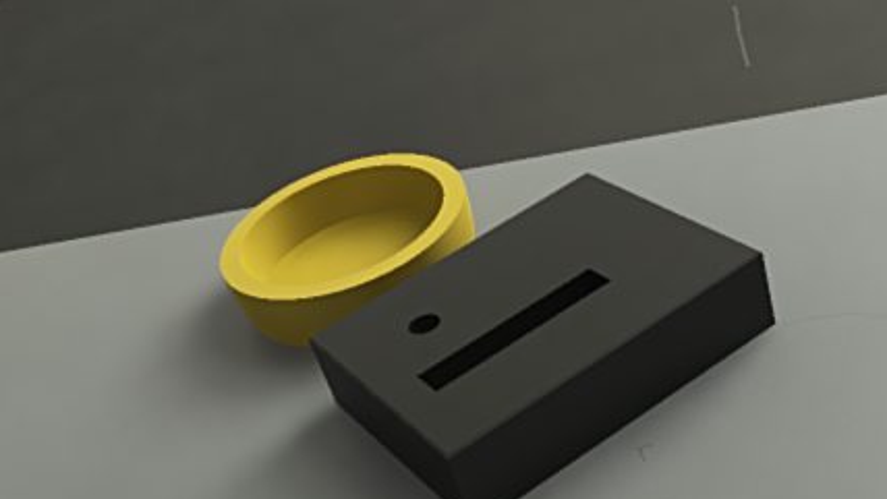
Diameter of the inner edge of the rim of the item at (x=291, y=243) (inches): 1.9 inches
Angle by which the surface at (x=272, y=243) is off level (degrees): 84 degrees
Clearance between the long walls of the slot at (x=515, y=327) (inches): 0.3 inches
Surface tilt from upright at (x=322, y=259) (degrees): 90 degrees
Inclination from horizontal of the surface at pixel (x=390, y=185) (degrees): 86 degrees
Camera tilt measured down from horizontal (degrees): 30 degrees
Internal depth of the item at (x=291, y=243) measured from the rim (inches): 0.5 inches
